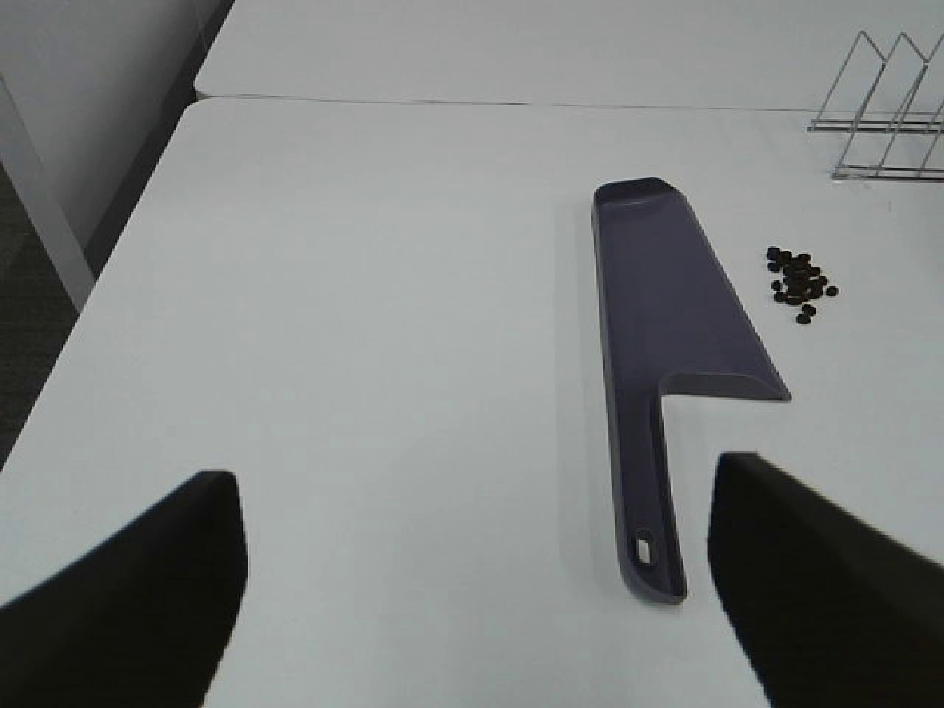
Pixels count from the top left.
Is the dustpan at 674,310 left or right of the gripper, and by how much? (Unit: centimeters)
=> 13.7 centimeters to the right
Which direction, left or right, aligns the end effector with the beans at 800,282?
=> Right
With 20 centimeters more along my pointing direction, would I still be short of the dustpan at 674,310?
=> Yes
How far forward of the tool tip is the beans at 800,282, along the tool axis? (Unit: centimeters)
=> 36.3 centimeters
